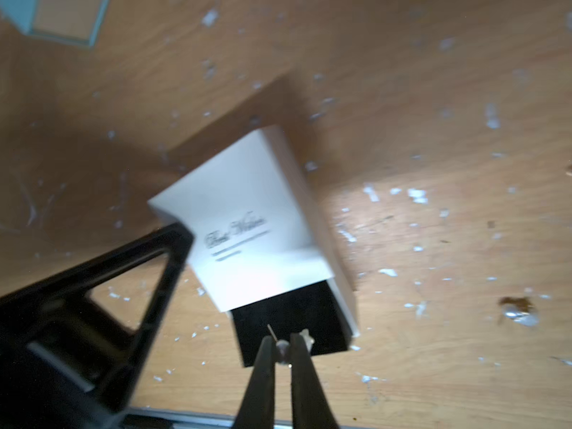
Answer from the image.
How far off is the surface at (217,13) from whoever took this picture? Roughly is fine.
0.12 m from the camera.
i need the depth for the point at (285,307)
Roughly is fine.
The point at (285,307) sits about 0.14 m away.
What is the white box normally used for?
Holding or packaging small items
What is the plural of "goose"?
Geese
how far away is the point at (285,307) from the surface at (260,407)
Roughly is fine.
Approximately 0.07 m.
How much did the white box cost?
Can't tell from the photo
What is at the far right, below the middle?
A small, shiny, crumpled brownish scrap
